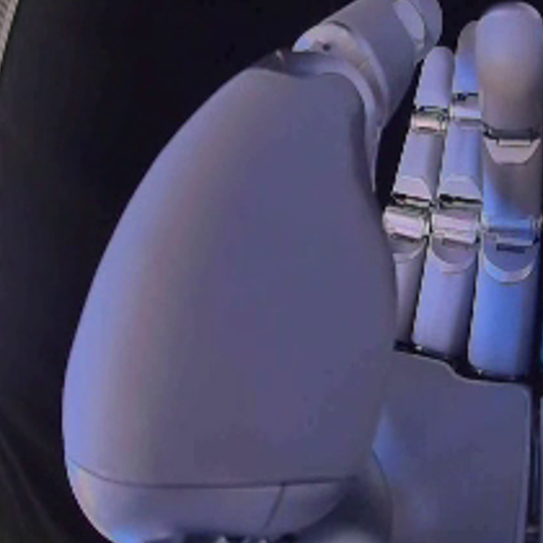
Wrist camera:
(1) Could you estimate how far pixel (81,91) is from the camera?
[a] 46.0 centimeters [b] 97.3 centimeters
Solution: [b] 97.3 centimeters
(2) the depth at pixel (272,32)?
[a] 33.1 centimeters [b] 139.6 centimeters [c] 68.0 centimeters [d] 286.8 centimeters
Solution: [c] 68.0 centimeters
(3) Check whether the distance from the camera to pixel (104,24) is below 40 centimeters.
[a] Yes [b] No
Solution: [b] No
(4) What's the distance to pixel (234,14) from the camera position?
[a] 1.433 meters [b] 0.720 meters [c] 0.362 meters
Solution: [b] 0.720 meters
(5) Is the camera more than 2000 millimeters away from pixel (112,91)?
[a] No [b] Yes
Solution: [a] No
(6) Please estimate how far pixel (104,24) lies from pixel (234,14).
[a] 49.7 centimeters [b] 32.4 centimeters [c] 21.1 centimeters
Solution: [a] 49.7 centimeters
